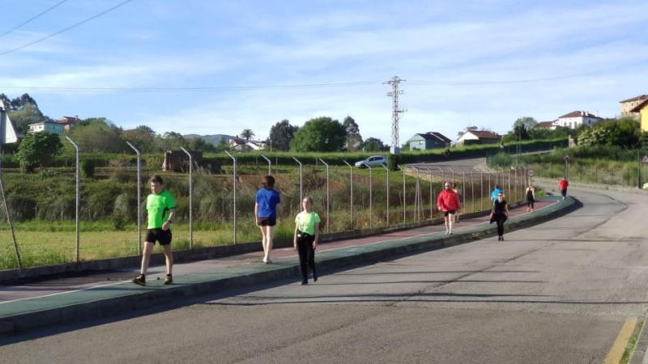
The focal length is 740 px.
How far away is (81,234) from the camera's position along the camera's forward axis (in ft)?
84.2

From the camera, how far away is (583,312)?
378 inches

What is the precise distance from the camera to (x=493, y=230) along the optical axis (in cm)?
2552

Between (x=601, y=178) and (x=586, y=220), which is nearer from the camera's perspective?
(x=586, y=220)

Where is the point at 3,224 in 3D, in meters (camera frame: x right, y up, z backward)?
(-12.91, -1.71, -29.64)

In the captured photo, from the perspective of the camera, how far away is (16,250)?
12430 mm

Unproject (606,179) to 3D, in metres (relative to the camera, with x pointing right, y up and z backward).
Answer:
(26.68, 0.19, -69.50)

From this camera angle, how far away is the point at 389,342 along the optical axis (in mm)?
7703

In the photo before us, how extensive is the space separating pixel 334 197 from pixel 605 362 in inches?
809

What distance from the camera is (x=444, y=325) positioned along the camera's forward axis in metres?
8.63

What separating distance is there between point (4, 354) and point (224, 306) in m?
3.43

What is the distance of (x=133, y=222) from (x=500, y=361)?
2395 cm

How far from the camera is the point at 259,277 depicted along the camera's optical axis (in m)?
13.0

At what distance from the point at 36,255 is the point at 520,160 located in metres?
68.6

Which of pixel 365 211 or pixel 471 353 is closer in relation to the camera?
pixel 471 353

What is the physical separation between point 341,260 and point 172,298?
538 centimetres

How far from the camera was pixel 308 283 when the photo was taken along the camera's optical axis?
12.7 m

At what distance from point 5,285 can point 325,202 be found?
1592 cm

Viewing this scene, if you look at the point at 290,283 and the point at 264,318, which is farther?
the point at 290,283

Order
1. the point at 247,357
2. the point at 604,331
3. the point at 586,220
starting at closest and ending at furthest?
the point at 247,357 < the point at 604,331 < the point at 586,220

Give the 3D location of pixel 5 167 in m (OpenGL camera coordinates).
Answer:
(-15.76, 0.74, -36.38)

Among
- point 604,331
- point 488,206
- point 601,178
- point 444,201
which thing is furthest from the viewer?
point 601,178

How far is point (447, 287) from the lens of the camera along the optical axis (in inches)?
463
